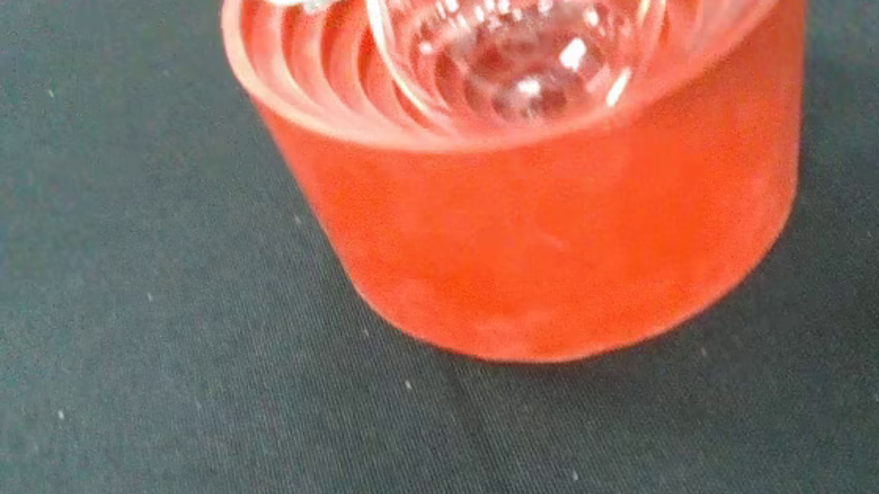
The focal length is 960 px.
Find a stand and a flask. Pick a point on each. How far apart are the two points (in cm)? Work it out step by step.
Stand: pixel (542, 212), depth: about 13.6 cm
Flask: pixel (518, 43), depth: about 15.7 cm
Difference in the image plane: about 3.1 cm
Depth difference = 15.7 - 13.6 = 2.1 cm
Total distance = sqrt(difference in the image plane^2 + depth difference^2) = sqrt(3.1^2 + 2.1^2) = 3.7 cm
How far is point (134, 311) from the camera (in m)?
0.194
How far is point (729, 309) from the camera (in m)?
0.164
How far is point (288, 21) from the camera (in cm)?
16.3
